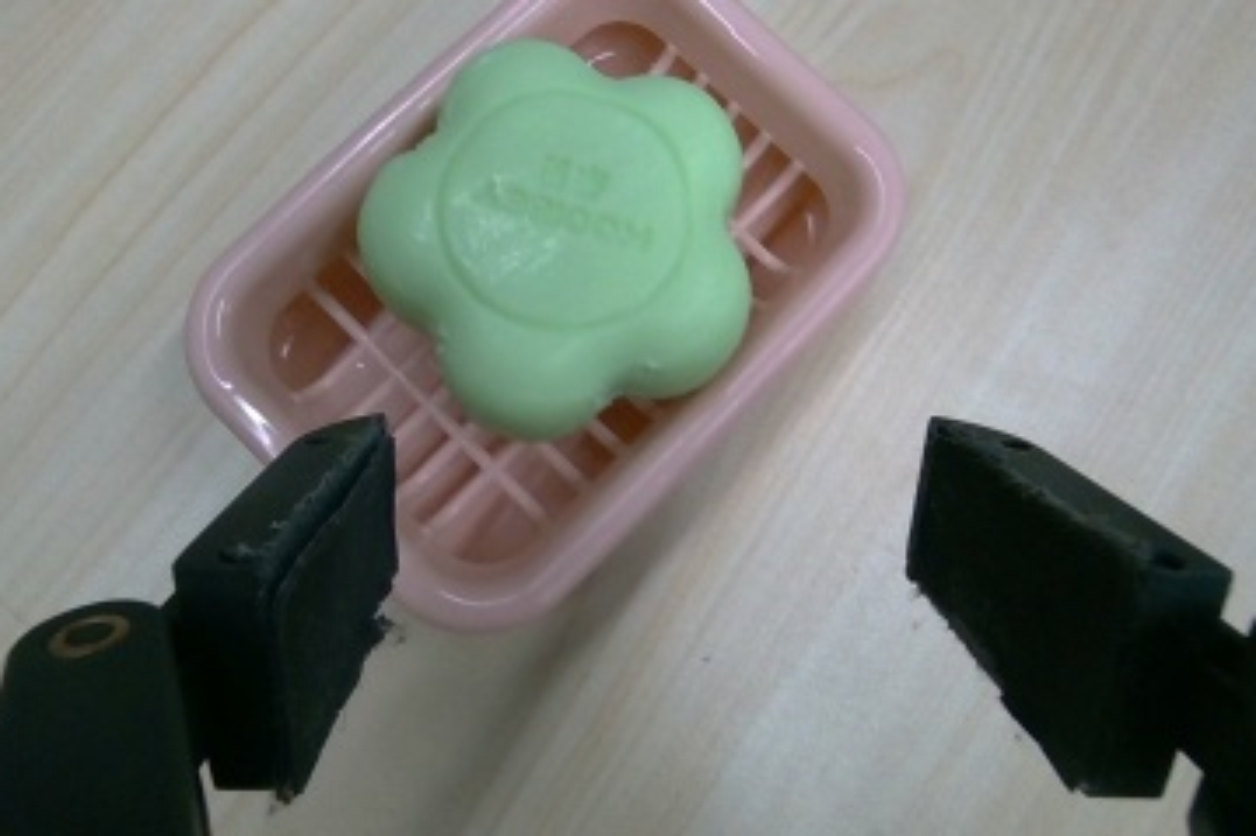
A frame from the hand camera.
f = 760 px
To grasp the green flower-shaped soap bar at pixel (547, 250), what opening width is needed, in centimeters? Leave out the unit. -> 6.2
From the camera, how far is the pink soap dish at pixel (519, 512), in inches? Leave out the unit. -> 5.8
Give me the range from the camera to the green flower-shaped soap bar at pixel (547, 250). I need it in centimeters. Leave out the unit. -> 11.6
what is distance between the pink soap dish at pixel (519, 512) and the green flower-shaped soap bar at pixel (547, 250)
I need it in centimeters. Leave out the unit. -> 5.4
